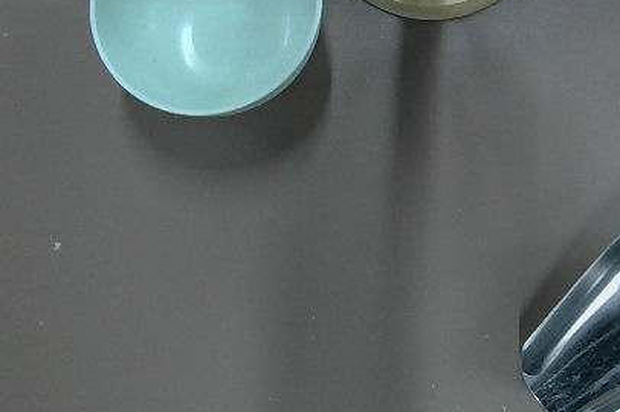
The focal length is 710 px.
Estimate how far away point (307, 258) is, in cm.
43.7
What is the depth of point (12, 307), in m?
0.444
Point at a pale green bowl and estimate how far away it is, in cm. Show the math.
Position in the image: (206, 0)
Opposite edges: (90, 3), (321, 3)
Apparent size = 321 - 90 = 231 px
Real size ≈ 13.3 cm
Distance from the camera = focal length * real size / apparent size = 710 * 13.3 / 231 = 40.9 cm
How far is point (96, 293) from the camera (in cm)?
44.2
